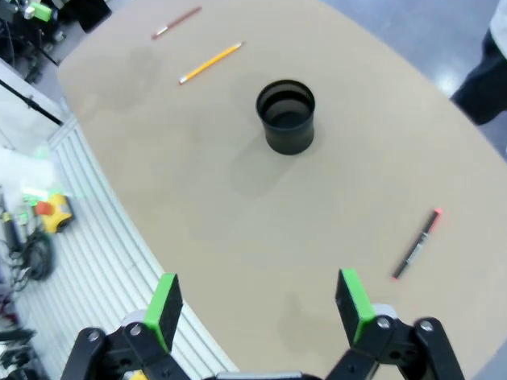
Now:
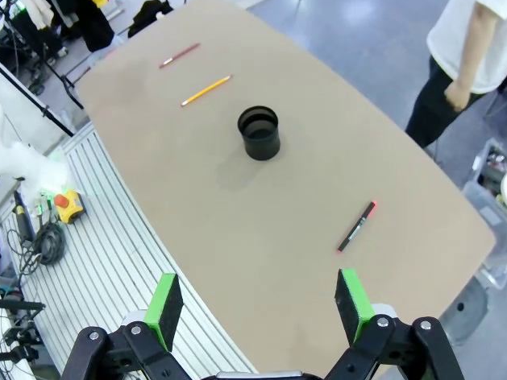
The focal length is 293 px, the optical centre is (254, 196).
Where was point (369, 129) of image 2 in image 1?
[426, 111]
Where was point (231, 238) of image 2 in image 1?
[252, 262]
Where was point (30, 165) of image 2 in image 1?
[6, 169]
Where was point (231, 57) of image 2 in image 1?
[242, 20]
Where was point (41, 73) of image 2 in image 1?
[38, 60]
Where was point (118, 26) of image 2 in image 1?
[116, 5]
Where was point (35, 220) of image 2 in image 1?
[22, 229]
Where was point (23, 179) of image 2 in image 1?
[0, 186]
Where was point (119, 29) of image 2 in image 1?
[118, 7]
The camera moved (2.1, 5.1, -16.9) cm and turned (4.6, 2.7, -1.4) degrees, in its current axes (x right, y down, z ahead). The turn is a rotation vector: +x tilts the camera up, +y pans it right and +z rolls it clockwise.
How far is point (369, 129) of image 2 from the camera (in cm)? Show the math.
Same point in image 1: (426, 111)
Lens distortion: too large to triangulate
Estimated depth ≈ 64.8 cm
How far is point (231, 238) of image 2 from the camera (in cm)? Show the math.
Same point in image 1: (252, 262)
Lens distortion: small
With the camera's turn undone = (252, 262) rotated by (-4.6, -2.7, 1.4) degrees = (236, 287)
Parallax in y = 287 - 238 = 49 px
Pixels from centre = 287 - 196 = 91 px
Depth = (focal length × move down - pixels from centre × move ahead) / parallax = (293 × 5.1 - 91 × (-16.9)) / 49 = (1494.3 - (-1537.9)) / 49 = 3032.2 / 49 = 61.9 cm
